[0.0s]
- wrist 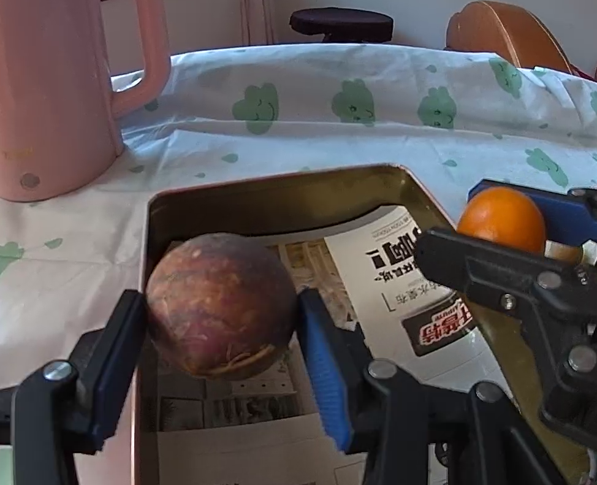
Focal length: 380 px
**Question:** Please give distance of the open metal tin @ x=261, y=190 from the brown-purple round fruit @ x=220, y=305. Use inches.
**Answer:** 4.6

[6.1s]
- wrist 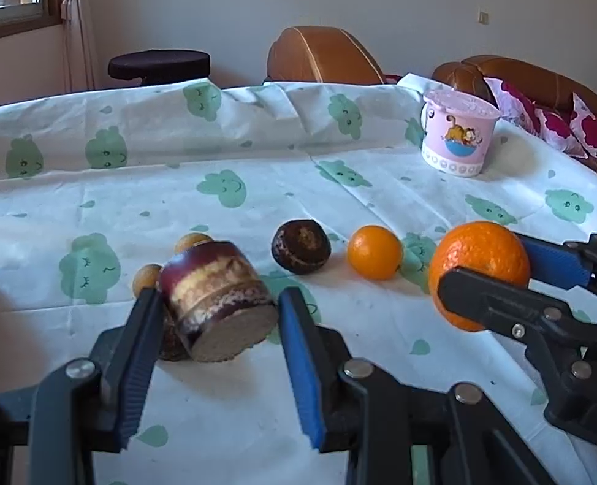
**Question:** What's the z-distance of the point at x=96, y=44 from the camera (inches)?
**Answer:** 77.0

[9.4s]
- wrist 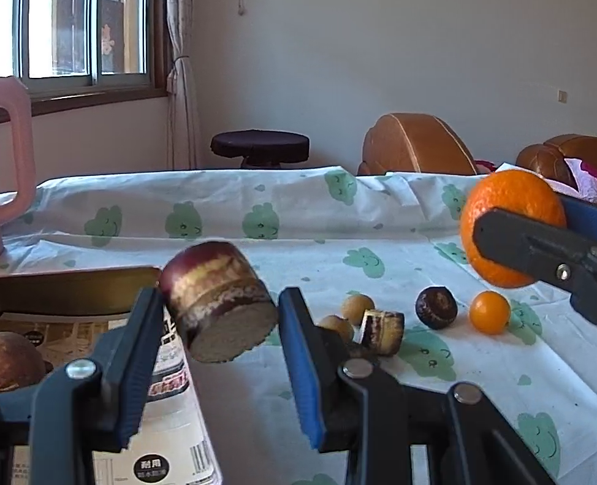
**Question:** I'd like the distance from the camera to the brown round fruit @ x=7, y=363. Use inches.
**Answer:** 6.0

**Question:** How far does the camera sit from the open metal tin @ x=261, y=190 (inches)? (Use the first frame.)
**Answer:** 8.0

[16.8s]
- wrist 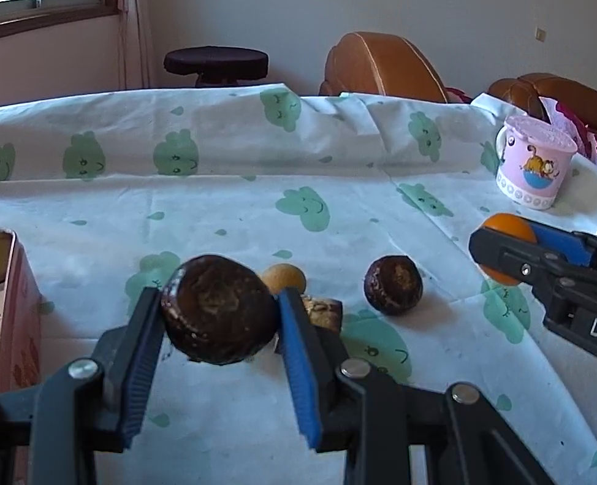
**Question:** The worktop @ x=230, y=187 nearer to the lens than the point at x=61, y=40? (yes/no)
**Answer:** yes

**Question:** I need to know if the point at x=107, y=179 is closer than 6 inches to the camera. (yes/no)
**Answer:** no

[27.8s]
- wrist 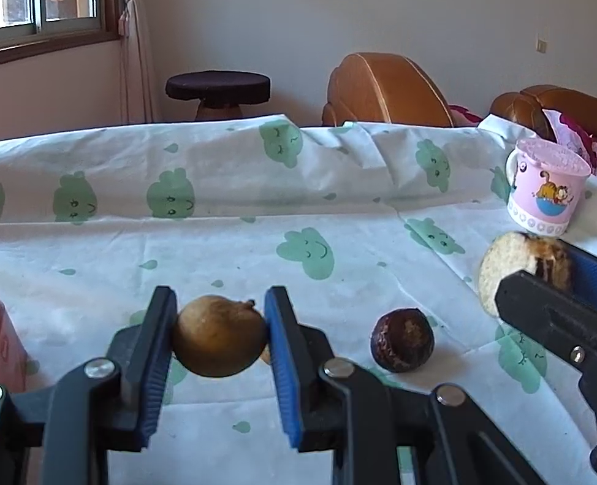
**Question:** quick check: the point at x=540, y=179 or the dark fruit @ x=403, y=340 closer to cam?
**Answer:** dark fruit @ x=403, y=340

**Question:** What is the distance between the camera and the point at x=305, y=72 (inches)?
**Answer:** 89.5

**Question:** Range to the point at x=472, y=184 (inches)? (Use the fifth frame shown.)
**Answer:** 16.3

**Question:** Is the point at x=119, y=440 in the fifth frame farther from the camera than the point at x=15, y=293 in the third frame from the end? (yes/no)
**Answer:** no

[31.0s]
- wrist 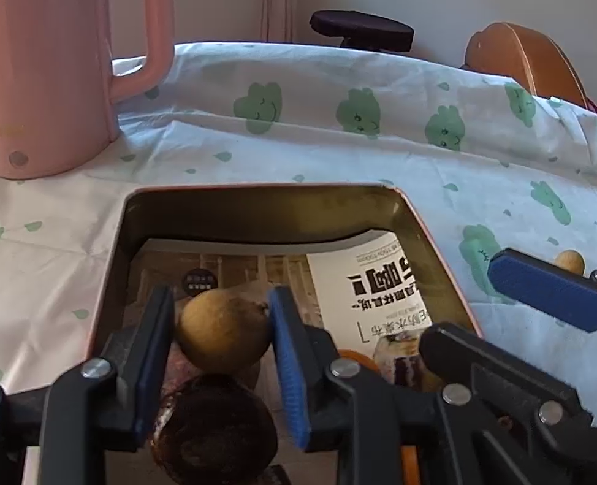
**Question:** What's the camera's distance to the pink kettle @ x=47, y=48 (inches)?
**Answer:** 7.6

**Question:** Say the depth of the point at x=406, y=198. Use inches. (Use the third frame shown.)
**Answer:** 19.5

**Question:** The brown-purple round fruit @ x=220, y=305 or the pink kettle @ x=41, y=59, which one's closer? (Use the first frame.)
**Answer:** brown-purple round fruit

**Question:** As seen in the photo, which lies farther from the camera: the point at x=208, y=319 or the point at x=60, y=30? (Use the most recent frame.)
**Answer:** point at x=60, y=30

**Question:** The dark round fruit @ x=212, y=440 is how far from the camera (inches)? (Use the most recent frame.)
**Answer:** 3.7

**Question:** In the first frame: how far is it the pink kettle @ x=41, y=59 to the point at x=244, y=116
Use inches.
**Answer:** 7.5

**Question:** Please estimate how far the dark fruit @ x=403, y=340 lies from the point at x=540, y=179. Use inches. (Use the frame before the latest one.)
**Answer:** 10.7

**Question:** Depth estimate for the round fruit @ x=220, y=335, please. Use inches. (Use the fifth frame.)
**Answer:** 3.9

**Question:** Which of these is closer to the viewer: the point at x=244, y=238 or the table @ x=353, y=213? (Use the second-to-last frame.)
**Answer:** point at x=244, y=238

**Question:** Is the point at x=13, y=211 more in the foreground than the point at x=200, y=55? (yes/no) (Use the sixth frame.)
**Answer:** yes

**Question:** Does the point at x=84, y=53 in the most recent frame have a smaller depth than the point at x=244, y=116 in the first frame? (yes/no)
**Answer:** yes

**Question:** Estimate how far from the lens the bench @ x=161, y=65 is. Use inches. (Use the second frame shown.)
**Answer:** 67.3

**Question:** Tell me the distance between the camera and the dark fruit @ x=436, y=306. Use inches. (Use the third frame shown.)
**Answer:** 11.6

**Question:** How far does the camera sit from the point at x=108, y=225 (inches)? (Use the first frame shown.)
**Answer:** 8.9

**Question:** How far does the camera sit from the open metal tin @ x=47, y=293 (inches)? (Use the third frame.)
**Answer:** 9.5

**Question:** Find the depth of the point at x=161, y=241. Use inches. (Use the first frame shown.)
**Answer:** 7.9

